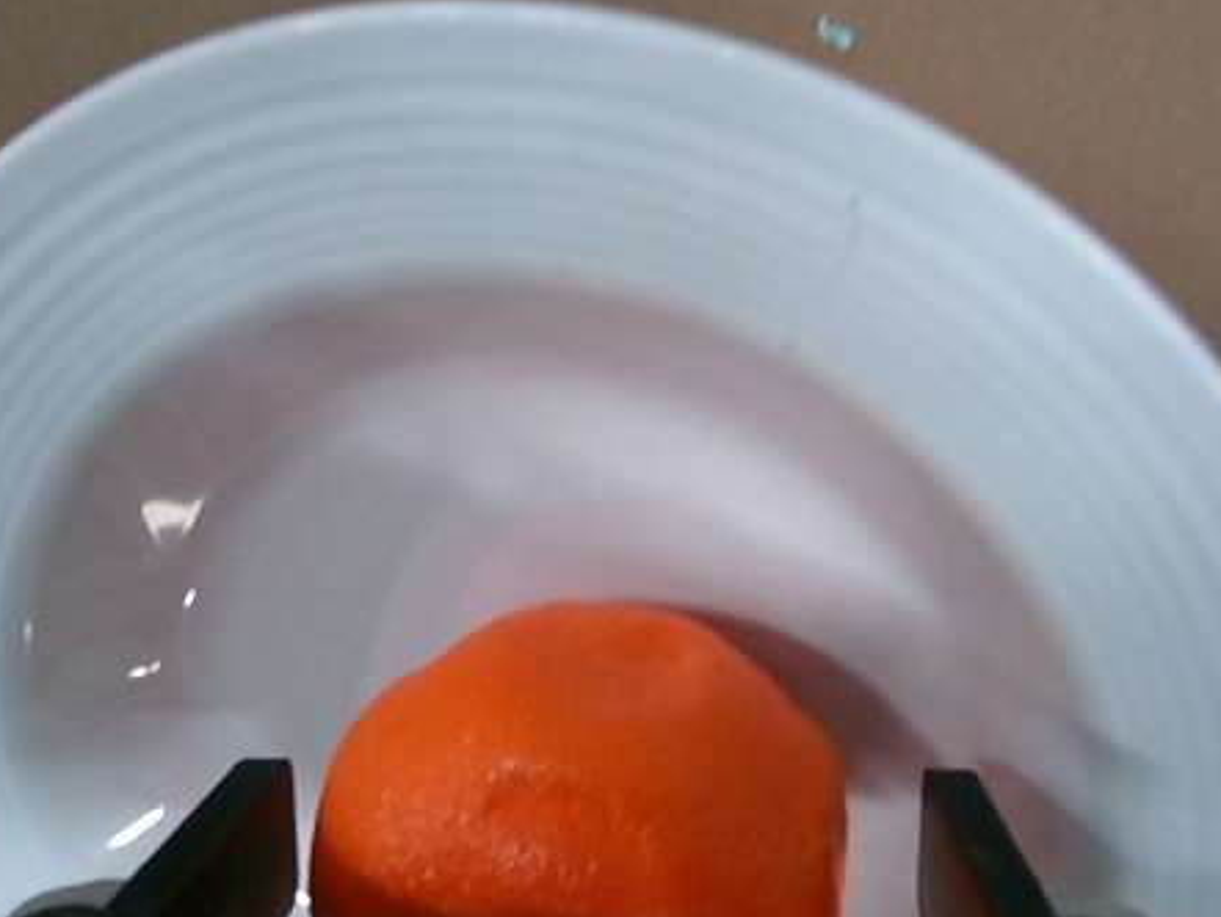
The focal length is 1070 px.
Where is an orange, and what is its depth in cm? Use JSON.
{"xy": [584, 829], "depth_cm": 11.5}
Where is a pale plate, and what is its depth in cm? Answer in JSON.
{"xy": [611, 111], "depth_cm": 11.3}
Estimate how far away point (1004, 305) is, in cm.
11.5
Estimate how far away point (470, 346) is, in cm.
14.7
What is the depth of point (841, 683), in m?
0.158
